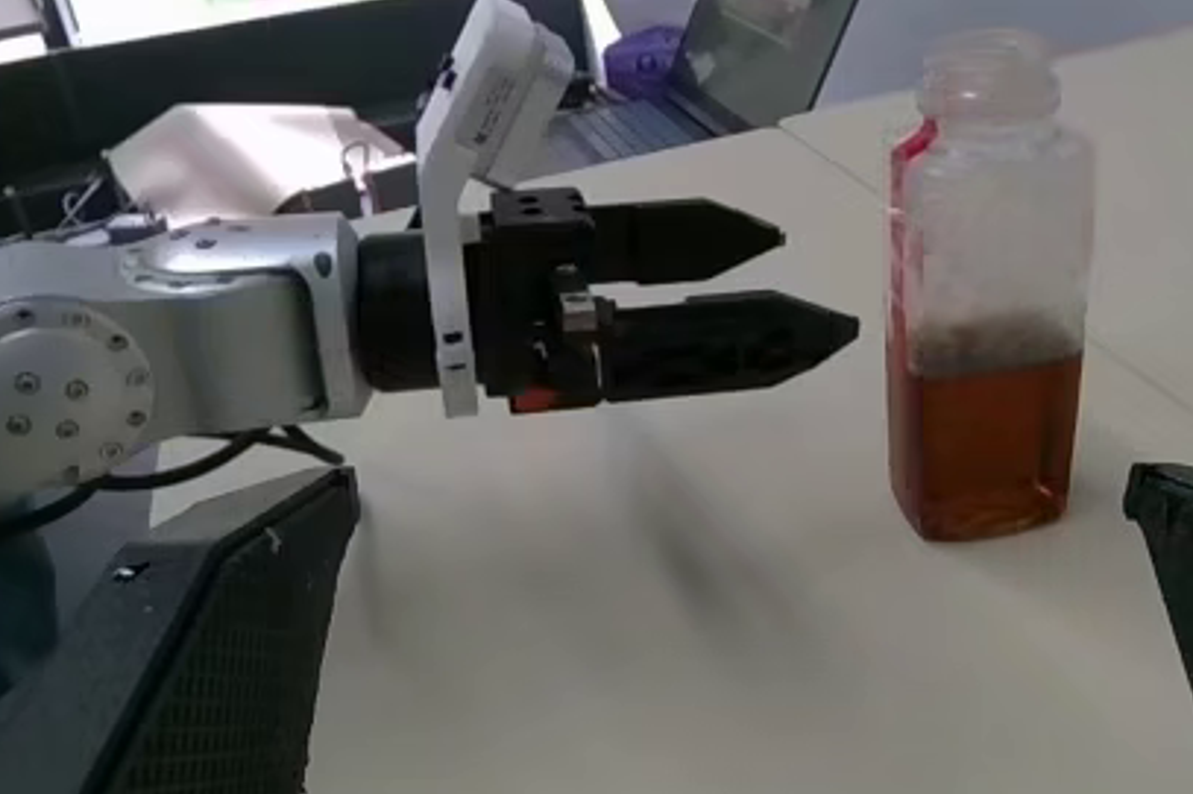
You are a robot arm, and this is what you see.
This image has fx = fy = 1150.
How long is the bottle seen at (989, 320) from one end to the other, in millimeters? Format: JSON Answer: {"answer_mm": 157}
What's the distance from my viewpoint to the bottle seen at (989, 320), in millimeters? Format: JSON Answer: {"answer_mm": 333}
